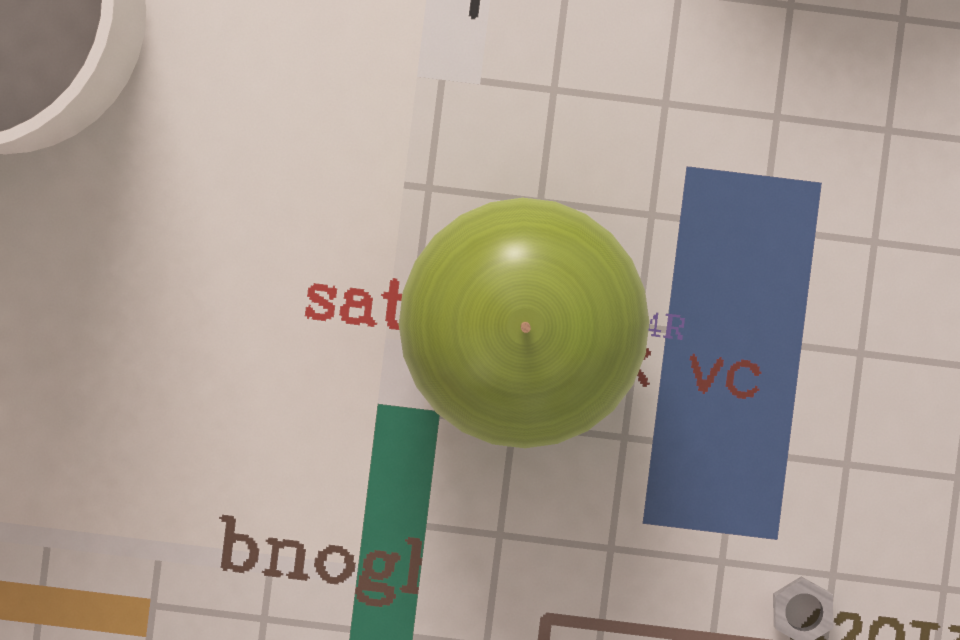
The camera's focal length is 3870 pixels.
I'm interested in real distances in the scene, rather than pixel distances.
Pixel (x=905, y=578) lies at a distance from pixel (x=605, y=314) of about 128 millimeters.
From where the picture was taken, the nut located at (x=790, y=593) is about 1076 millimeters away.
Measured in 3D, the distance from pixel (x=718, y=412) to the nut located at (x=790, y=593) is 54 millimeters.
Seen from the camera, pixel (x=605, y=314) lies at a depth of 1025 millimeters.
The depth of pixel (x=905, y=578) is 1085 millimeters.
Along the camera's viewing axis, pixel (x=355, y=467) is 1084 millimeters out.
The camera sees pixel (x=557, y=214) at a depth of 1036 millimeters.
